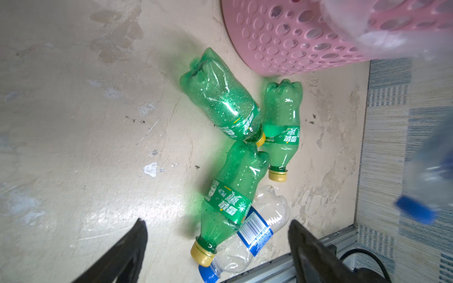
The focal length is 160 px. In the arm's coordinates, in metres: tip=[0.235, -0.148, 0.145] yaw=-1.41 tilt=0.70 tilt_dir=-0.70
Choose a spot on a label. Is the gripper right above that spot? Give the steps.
Label: at (224, 197)
Spot straight below the gripper: (160, 176)
Error right in the picture ≈ 0.066 m
Error up in the picture ≈ -0.025 m
Picture right, in the arm's axes = (cos(yaw), sin(yaw)) = (cos(-1.41), sin(-1.41)) = (0.160, -0.987)
Picture up, in the arm's axes = (-sin(yaw), cos(yaw)) = (0.987, 0.160)
Move = error right · picture right + error up · picture up = 0.066 · (0.160, -0.987) + (-0.025) · (0.987, 0.160) = (-0.014, -0.069) m
Goal = tip + move = (0.235, -0.148) + (-0.014, -0.069) = (0.221, -0.217) m
Length of the move = √((-0.014)² + (-0.069)²) = 0.070 m
Lined up (within 0.02 m)? 0.070 ≥ 0.02, so no
